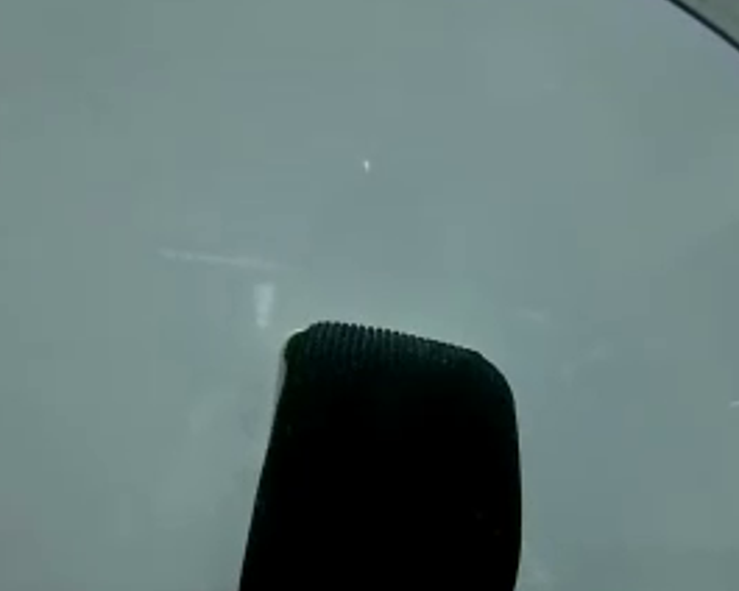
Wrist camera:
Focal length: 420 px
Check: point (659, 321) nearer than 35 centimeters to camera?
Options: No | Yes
Yes

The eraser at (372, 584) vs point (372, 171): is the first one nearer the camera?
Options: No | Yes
Yes

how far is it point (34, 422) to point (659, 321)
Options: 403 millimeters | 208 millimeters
208 millimeters

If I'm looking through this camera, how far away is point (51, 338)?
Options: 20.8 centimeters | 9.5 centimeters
9.5 centimeters

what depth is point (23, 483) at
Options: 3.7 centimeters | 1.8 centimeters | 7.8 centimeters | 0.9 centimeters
7.8 centimeters

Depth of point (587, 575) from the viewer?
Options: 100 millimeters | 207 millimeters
100 millimeters

